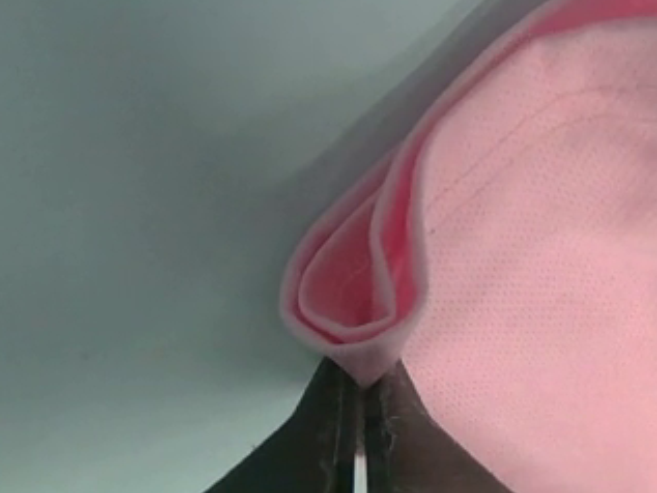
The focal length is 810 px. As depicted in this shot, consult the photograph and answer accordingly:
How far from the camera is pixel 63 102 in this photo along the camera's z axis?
110 millimetres

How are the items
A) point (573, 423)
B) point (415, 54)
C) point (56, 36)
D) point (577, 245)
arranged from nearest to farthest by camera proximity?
point (56, 36) < point (415, 54) < point (577, 245) < point (573, 423)

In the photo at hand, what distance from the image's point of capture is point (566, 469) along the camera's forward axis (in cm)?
18.8

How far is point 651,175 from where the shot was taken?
157mm

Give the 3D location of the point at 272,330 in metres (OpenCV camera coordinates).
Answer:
(-0.010, 0.015, 0.143)

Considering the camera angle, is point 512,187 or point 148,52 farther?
point 512,187

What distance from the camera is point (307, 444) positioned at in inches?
3.83

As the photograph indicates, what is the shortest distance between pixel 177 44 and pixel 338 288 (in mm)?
50

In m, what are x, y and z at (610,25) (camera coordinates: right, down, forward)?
(0.048, -0.038, 0.138)

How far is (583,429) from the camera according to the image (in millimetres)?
185

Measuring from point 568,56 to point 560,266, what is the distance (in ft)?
0.14

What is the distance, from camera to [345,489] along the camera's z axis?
0.08m

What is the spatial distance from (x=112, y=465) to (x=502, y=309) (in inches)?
3.08

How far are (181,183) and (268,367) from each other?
40mm

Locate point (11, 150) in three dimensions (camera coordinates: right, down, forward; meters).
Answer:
(-0.042, -0.013, 0.110)

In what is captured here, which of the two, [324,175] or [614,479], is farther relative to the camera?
[614,479]

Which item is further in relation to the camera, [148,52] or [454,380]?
[454,380]

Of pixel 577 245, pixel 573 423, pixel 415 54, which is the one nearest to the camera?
pixel 415 54

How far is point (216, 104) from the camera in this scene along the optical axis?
12.0 centimetres

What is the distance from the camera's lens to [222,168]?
0.410 feet

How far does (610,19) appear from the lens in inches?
5.44

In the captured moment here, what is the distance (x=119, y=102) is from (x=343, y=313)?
53 millimetres

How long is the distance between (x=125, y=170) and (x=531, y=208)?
0.07 m
